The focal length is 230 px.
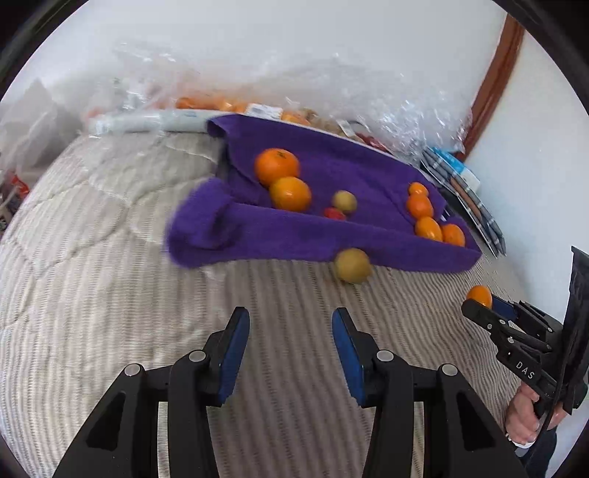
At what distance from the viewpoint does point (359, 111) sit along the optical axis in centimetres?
36.0

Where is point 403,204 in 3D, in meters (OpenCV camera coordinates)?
(0.155, -0.069, 0.280)

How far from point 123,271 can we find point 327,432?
16.0 cm

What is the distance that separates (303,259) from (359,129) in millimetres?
338

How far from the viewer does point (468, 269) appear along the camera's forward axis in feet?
0.77

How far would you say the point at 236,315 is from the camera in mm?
109

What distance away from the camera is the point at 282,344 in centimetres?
12.7

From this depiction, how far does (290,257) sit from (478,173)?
2.449 feet

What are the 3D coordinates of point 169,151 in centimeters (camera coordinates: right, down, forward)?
(-14.7, -12.5, 22.3)

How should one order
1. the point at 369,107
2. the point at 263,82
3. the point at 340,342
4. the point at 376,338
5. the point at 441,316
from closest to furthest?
the point at 340,342 < the point at 376,338 < the point at 441,316 < the point at 263,82 < the point at 369,107

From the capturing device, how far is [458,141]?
0.985ft

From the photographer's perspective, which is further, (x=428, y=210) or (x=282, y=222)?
(x=428, y=210)

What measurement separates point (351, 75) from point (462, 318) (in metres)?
0.47

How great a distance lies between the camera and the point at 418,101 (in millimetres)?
313

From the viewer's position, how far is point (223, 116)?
0.23 metres

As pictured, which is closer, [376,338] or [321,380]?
[321,380]

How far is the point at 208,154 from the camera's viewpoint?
0.24 metres

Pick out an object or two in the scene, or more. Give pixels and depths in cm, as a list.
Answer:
- yellow-green fruit (352, 265): 16.0 cm
